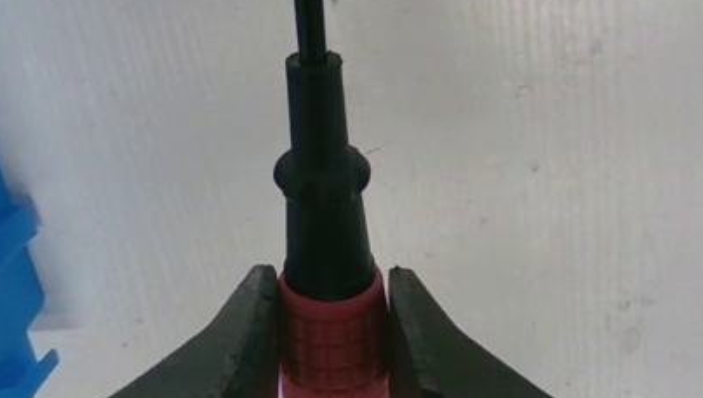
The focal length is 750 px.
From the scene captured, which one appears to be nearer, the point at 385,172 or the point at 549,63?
the point at 549,63

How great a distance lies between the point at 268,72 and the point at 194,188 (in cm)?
6.4

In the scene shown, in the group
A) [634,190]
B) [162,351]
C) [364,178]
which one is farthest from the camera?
[162,351]

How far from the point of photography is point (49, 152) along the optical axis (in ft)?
1.076

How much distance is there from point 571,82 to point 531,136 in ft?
0.087

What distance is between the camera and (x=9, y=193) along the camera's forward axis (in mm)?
338

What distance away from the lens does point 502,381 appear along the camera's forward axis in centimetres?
8.8

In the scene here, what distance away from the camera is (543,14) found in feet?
0.940

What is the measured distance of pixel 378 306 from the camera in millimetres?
135

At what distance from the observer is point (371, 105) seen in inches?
12.10

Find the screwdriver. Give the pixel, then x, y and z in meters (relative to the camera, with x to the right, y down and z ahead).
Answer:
(333,374), at (-0.003, 0.032, 0.136)

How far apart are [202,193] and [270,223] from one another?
33 millimetres

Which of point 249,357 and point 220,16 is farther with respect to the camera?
point 220,16

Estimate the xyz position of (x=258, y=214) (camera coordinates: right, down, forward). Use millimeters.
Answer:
(-41, 7, 332)

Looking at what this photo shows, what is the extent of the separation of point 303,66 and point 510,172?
211mm

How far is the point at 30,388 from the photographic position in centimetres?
32.6

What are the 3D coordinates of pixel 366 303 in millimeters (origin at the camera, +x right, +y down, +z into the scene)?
(3, 18, 132)

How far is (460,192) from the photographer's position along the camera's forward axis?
1.047ft
